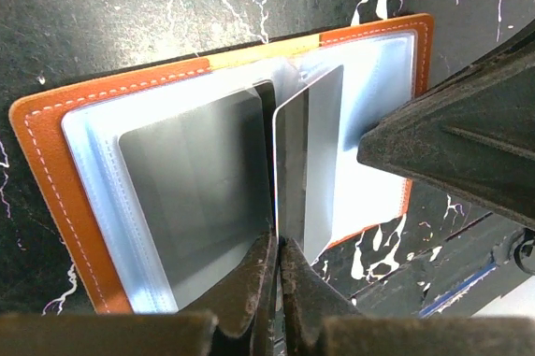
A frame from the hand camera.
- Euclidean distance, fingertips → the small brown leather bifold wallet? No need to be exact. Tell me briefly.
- 45 mm.
